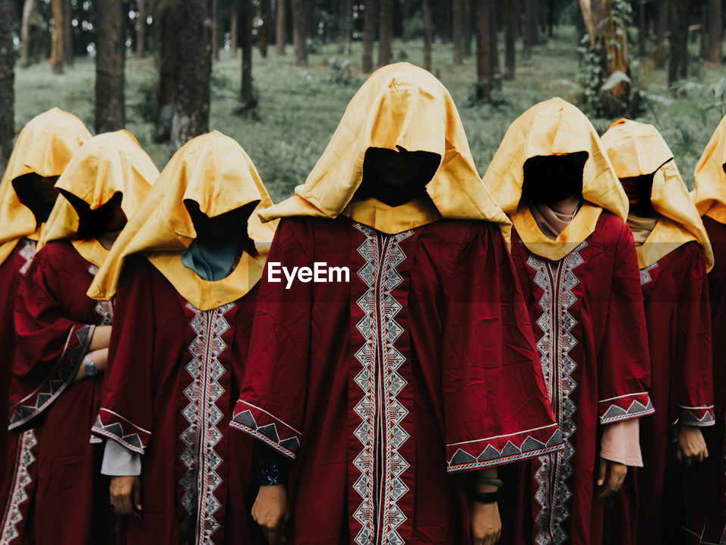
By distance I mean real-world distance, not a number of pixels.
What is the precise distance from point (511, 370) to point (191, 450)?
136 cm

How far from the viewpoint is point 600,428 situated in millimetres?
3187

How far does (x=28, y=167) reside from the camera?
3949 mm

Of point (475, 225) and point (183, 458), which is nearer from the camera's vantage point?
point (475, 225)

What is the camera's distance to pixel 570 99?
1202 centimetres

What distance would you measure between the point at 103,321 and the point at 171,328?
1.89 ft

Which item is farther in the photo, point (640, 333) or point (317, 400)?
point (640, 333)

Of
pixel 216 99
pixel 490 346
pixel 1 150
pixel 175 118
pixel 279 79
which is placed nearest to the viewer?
pixel 490 346

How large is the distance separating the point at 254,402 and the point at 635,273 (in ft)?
5.61

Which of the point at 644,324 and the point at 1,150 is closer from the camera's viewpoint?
the point at 644,324

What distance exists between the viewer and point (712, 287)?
3.82m

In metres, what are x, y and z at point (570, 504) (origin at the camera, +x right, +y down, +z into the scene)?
(0.88, 0.99, 3.15)

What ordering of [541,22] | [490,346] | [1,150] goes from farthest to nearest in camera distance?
1. [541,22]
2. [1,150]
3. [490,346]

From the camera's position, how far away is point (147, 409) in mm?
3053

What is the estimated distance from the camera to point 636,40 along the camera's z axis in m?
11.6

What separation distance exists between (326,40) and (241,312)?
37932mm

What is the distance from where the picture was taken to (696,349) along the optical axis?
11.4ft

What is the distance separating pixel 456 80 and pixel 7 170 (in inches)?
936

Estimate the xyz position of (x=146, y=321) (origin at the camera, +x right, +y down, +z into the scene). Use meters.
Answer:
(-0.88, 0.20, 3.07)

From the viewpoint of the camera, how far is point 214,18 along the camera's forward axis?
25.4 meters

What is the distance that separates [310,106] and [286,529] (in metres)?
18.3

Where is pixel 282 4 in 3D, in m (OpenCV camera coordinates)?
(-3.71, -12.41, 34.90)

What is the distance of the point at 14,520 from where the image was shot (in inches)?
135
